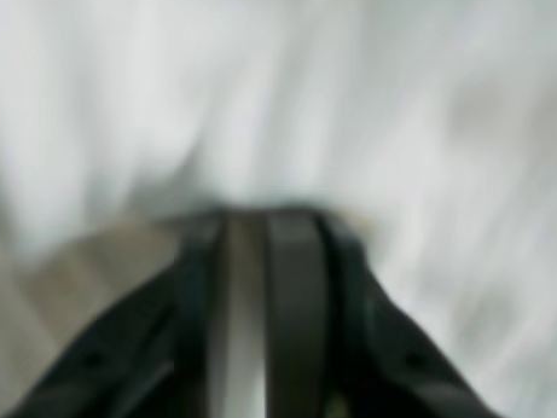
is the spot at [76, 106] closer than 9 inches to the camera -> Yes
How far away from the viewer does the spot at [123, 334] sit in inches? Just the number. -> 3.6
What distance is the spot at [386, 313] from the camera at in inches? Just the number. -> 3.7
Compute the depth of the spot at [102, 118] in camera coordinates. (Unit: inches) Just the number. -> 4.5
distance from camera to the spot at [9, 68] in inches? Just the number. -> 4.4
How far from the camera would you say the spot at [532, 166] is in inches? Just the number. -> 4.7
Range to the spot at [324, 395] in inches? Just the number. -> 3.7
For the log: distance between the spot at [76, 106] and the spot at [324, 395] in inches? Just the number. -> 2.5
